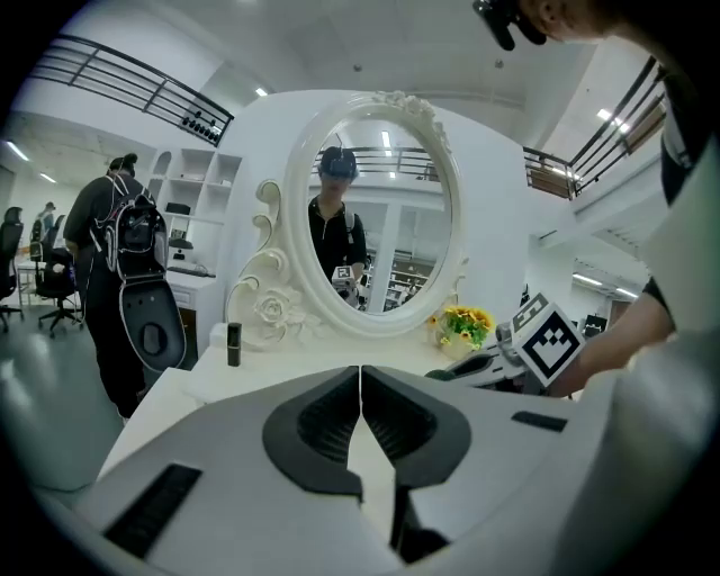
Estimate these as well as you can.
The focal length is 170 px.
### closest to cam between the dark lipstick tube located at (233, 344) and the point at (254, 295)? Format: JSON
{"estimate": "dark lipstick tube located at (233, 344)"}

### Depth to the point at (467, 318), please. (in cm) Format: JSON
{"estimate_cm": 43.6}

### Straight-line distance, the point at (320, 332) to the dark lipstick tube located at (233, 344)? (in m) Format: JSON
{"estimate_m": 0.169}

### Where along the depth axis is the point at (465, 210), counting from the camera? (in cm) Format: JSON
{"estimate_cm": 47.9}

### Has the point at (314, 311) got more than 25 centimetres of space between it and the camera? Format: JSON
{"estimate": true}

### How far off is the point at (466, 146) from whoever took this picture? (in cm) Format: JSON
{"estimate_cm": 72.4}

